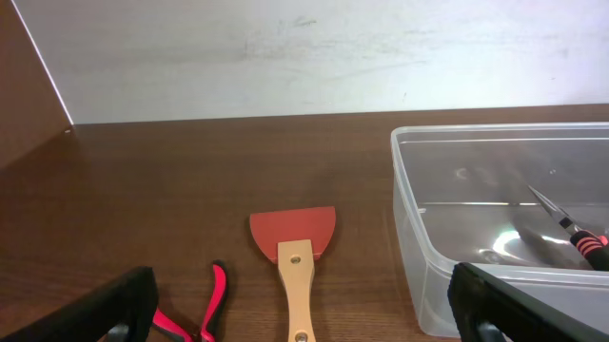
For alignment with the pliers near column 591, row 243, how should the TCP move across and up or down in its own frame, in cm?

right: 24.9 cm / down: 10.1 cm

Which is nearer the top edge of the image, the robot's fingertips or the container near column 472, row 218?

the container near column 472, row 218

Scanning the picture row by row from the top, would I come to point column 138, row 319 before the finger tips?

no

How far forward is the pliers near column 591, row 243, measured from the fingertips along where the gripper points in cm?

around 14.1 cm

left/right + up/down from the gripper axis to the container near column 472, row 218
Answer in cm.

right: 18.7 cm / down: 12.7 cm

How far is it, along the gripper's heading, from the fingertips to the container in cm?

around 21.6 cm

